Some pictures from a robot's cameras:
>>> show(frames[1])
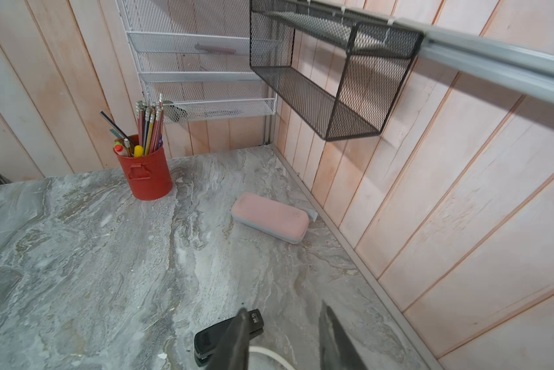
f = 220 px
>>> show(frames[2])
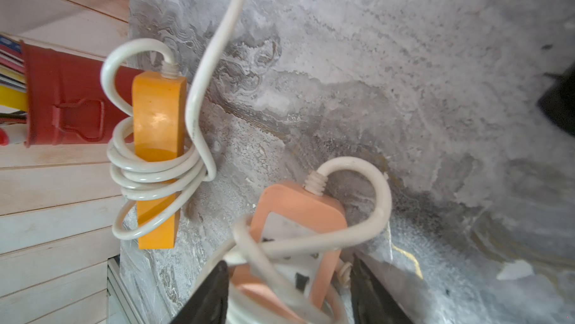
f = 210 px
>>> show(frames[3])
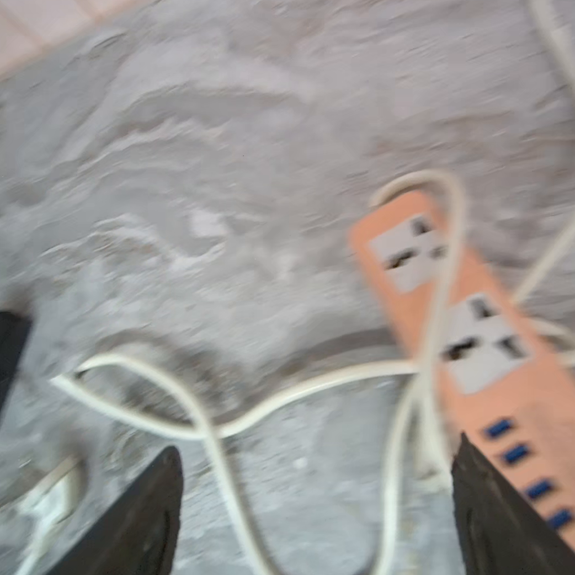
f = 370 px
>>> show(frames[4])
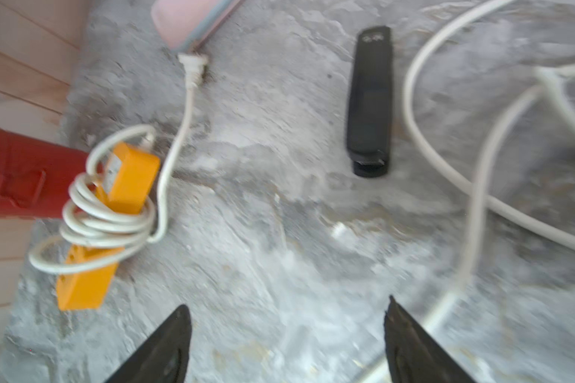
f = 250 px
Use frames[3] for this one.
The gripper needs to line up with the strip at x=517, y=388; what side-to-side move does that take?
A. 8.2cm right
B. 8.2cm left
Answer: A
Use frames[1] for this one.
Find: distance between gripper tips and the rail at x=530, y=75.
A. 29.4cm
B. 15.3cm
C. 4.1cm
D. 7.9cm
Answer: A
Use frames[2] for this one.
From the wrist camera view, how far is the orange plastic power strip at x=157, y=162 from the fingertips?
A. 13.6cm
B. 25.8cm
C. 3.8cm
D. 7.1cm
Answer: A
